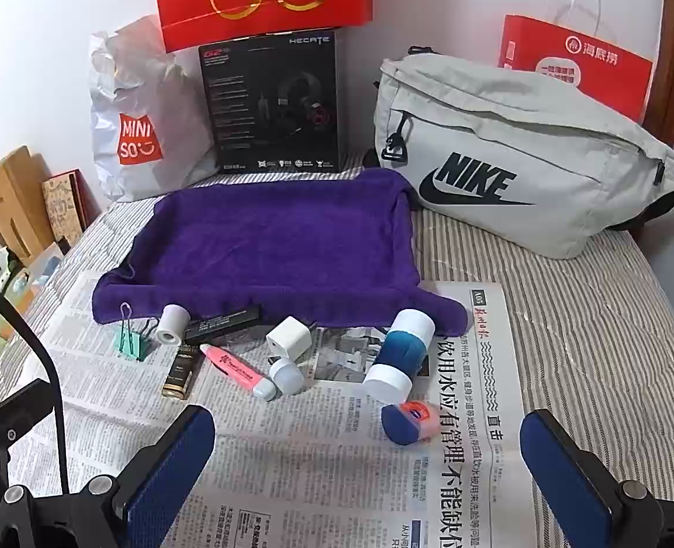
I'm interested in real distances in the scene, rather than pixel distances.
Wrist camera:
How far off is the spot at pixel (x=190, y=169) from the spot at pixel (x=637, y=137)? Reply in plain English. Taking depth into account, the spot at pixel (x=637, y=137) and the spot at pixel (x=190, y=169) are 0.639 meters apart.
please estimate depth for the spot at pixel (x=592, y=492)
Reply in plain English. The depth of the spot at pixel (x=592, y=492) is 0.054 meters.
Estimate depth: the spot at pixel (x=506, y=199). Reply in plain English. The estimated depth of the spot at pixel (x=506, y=199) from the camera is 0.376 meters.
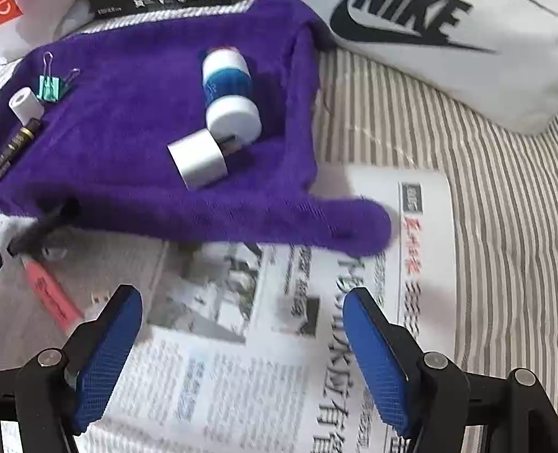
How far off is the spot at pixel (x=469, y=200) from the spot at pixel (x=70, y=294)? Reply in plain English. Taking depth into account, the spot at pixel (x=70, y=294) and the spot at pixel (x=469, y=200) are 0.276 meters apart.
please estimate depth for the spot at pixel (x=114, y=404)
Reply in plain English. The depth of the spot at pixel (x=114, y=404) is 0.153 meters.
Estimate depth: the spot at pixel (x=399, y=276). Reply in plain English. The estimated depth of the spot at pixel (x=399, y=276) from the camera is 0.182 meters.
